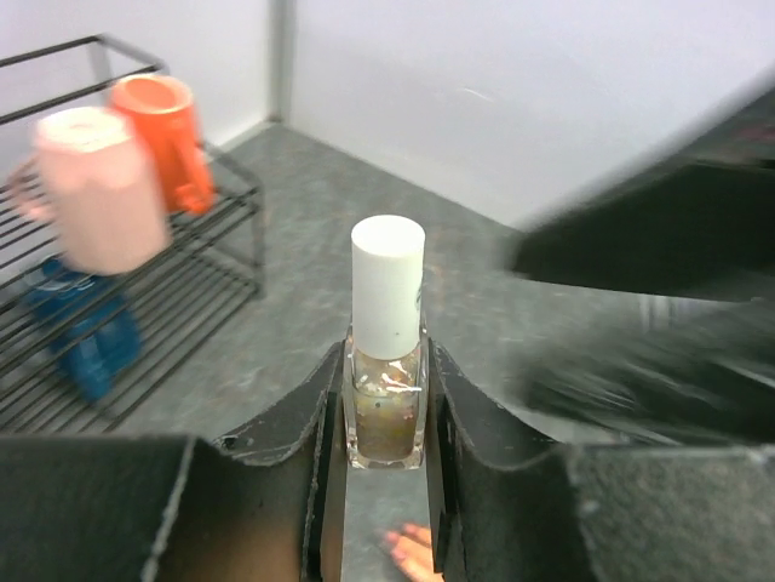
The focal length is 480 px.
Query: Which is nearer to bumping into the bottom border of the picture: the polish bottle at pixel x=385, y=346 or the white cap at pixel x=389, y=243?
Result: The polish bottle
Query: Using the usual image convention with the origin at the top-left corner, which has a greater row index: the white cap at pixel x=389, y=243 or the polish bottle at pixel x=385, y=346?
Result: The polish bottle
